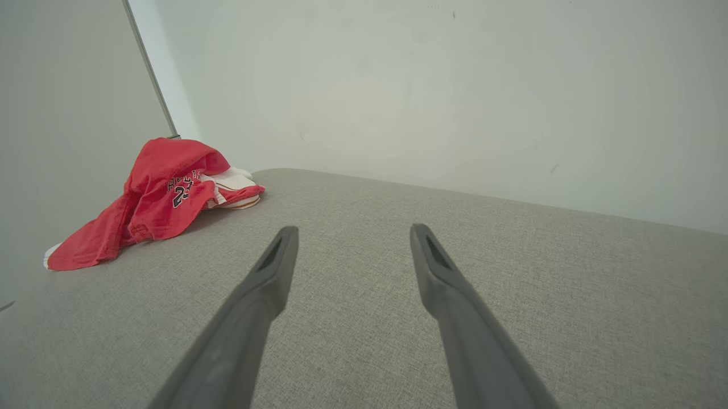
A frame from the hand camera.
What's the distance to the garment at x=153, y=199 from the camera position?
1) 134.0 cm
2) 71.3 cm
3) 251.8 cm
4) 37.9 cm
4)
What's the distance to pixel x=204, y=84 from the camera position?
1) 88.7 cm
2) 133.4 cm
1)
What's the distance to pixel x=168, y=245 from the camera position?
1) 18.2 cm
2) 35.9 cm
2)
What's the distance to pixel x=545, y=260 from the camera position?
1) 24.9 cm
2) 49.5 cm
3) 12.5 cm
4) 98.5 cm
1)
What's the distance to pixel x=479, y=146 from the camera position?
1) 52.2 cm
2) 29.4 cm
1)
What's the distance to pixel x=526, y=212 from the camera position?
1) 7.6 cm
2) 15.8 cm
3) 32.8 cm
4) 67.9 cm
3)
